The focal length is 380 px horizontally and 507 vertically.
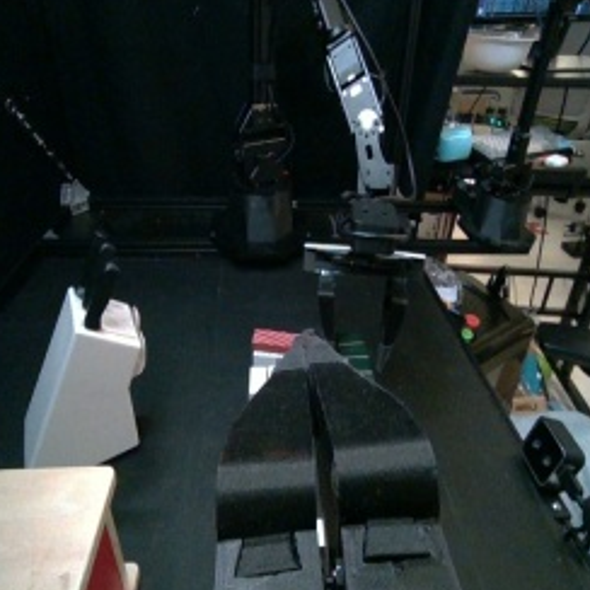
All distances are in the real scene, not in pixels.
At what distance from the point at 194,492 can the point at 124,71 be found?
2.386 feet

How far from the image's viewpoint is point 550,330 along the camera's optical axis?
2.057ft

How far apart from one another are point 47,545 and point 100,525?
0.097ft

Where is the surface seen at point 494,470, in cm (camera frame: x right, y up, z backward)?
(22.7, -15.0, -42.5)

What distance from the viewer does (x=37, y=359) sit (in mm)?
528

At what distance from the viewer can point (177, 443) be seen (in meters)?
0.439

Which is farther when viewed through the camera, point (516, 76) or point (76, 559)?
point (516, 76)

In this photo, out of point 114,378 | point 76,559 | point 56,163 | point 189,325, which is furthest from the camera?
point 56,163

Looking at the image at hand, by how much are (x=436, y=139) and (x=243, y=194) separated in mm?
501

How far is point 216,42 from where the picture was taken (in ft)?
2.717

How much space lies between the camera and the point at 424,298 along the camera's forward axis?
65.5 cm

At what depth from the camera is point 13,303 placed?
610 mm

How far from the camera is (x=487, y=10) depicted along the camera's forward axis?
3.300ft

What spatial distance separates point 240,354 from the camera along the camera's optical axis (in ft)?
1.792

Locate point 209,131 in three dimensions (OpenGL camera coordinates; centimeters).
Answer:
(-20.2, 28.9, -89.6)

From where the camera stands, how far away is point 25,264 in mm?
668

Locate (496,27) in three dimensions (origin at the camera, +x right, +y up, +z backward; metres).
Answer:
(0.542, 0.538, -1.005)

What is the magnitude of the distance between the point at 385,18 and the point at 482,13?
0.390 metres

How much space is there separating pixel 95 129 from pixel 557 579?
994mm

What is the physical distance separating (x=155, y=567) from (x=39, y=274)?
502 millimetres

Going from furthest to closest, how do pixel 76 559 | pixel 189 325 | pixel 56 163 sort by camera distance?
pixel 56 163 → pixel 189 325 → pixel 76 559

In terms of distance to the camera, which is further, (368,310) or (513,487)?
(368,310)

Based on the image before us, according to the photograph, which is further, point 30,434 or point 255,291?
point 255,291
